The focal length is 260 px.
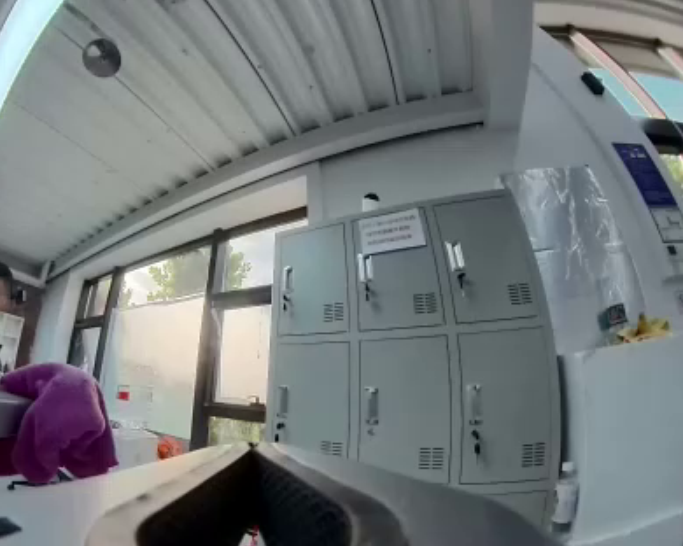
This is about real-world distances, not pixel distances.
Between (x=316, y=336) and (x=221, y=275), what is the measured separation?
1408 millimetres

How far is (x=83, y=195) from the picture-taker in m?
1.637

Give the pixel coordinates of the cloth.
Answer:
(55, 417)

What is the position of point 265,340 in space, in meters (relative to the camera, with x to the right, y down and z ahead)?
(-0.483, 0.439, 1.630)

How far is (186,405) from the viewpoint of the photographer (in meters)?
1.550

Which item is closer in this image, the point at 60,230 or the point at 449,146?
the point at 449,146

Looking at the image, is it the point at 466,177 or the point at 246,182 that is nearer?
the point at 466,177

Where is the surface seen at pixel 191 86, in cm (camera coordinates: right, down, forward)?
(-80.4, -116.4, 127.3)

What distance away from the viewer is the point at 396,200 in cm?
155.3

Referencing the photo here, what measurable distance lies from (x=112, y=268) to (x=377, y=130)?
303.0 cm

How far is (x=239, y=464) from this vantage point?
80 millimetres

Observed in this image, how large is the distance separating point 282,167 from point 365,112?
669mm

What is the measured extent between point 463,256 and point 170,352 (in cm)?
208.0

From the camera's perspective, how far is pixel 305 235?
1038mm

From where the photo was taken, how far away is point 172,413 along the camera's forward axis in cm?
154.5

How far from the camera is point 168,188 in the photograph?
189.0 cm

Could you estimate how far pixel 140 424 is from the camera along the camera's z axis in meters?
1.129

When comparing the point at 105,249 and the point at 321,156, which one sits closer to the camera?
the point at 321,156
